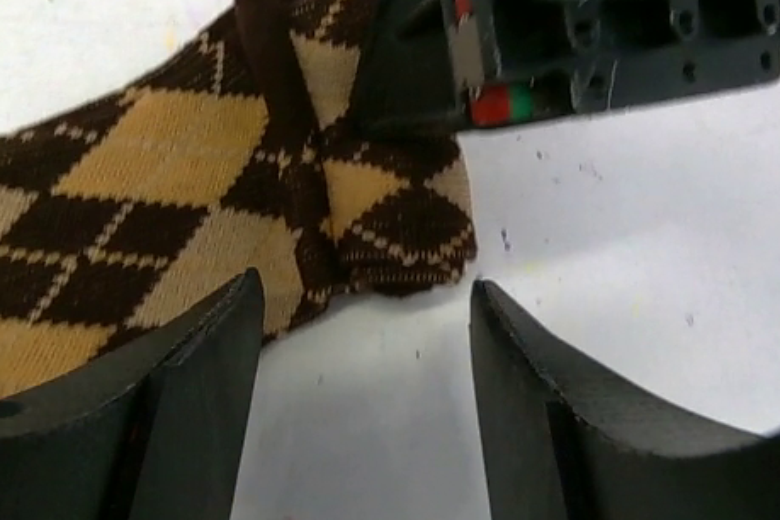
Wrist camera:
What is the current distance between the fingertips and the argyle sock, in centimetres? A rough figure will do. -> 8
